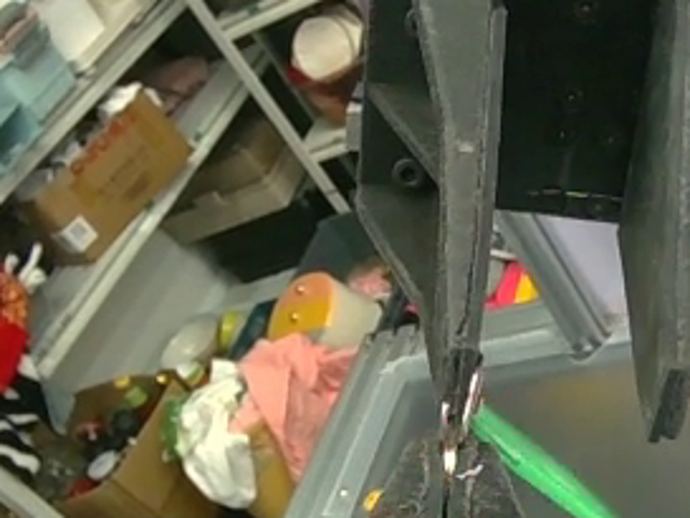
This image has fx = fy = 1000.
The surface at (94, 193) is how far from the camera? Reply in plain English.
Estimated at 231 cm.

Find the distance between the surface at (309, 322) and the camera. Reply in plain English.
Roughly 232 cm.

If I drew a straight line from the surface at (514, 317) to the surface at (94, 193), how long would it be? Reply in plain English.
Approximately 152 cm.

